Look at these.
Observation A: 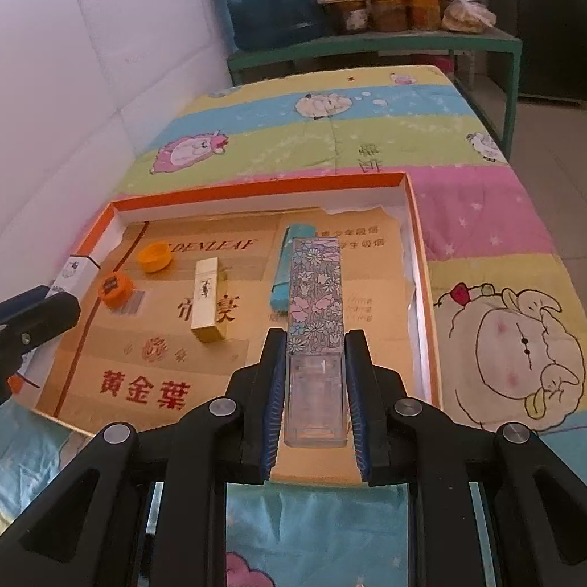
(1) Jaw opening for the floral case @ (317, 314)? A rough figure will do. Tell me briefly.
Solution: About 0.02 meters, judging by the image.
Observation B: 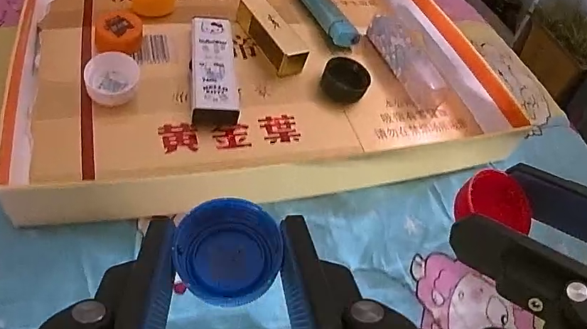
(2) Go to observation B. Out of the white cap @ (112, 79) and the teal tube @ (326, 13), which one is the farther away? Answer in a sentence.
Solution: That would be the teal tube.
